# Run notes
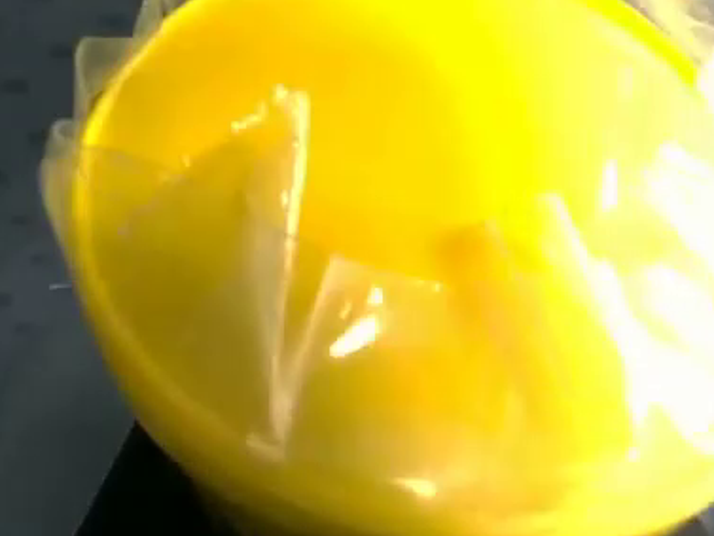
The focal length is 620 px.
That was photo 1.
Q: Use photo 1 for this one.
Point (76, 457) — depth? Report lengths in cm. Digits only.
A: 25.2
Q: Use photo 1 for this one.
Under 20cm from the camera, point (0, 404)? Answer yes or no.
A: No.
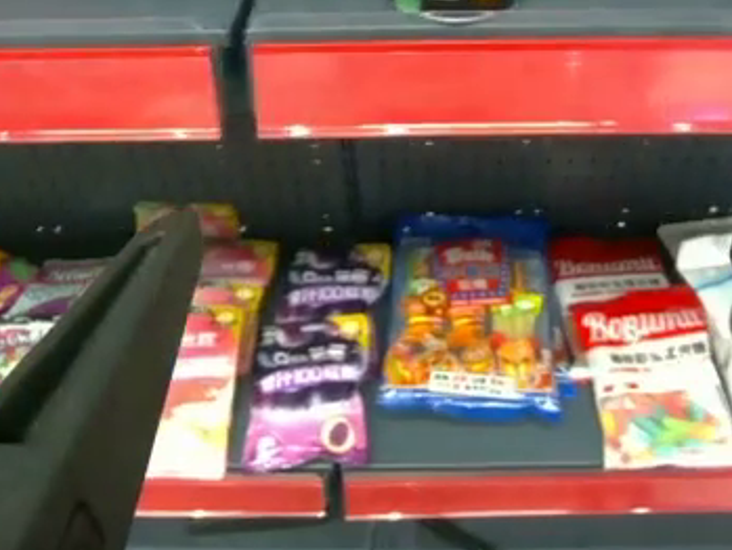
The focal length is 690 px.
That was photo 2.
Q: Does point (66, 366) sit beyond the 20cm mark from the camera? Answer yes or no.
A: No.
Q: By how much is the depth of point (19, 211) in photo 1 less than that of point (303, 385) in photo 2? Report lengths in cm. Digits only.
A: 38.6
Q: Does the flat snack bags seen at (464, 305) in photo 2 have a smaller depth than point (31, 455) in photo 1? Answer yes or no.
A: No.
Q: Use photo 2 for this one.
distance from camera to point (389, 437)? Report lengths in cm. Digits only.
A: 61.7
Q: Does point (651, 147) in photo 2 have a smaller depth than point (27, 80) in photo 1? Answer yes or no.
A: No.
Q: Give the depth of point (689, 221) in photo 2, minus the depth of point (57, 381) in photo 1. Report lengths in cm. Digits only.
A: 47.3
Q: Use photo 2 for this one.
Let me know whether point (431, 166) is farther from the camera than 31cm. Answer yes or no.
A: Yes.
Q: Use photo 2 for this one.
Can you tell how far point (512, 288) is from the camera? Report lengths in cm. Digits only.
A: 67.8
